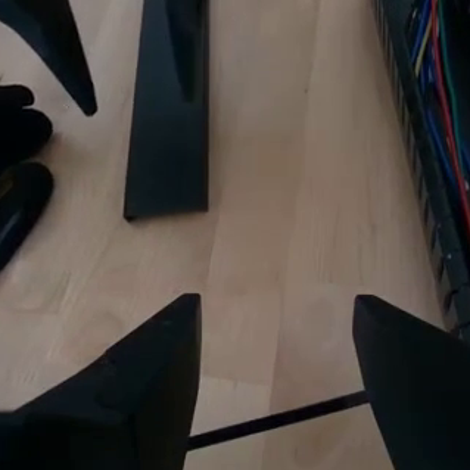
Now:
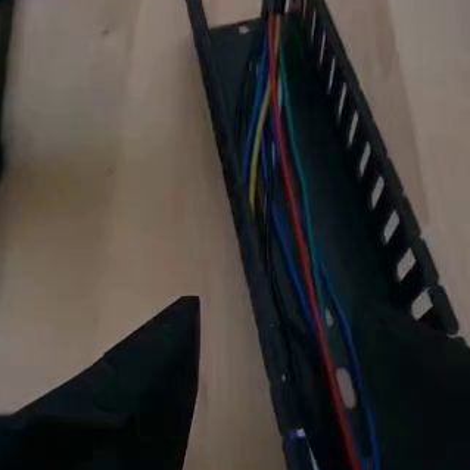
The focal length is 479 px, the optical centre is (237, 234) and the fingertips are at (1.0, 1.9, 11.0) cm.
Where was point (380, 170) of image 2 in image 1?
out of view
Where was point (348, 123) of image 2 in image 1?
out of view
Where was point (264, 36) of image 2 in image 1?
out of view
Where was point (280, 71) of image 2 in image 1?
[439, 13]
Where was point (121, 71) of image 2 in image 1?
[311, 22]
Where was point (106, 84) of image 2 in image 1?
[299, 34]
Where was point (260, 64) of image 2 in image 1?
[422, 9]
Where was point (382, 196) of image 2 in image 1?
out of view
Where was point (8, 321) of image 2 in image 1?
[231, 220]
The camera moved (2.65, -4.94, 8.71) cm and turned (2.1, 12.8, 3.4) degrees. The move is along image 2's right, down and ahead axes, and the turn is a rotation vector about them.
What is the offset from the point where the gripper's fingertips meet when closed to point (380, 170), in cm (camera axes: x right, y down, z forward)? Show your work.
In image 1: out of view, so can't triangulate
Depth ≈ 15.1 cm
Right of the camera = (x - centre x) * depth / focal length = (380 - 237) * 15.1 / 479 = 4.5 cm
Down from the camera = (y - centre y) * depth / focal length = (170 - 234) * 15.1 / 479 = -2.0 cm
From the fingertips = (right, down, depth) - fingertips = (4.5, -2.0, 15.1) - (1.0, 1.9, 11.0) = (3.5, -3.9, 4.1) cm
Would the fingertips close on that exact spot? no
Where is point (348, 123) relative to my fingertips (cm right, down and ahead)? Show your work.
In image 1: out of view, so can't triangulate
Depth ≈ 17.9 cm
Right of the camera = (x - centre x) * depth / focal length = (348 - 237) * 17.9 / 479 = 4.1 cm
Down from the camera = (y - centre y) * depth / focal length = (123 - 234) * 17.9 / 479 = -4.1 cm
From the fingertips = (right, down, depth) - fingertips = (4.1, -4.1, 17.9) - (1.0, 1.9, 11.0) = (3.1, -6.0, 6.9) cm
Would the fingertips close on that exact spot? no
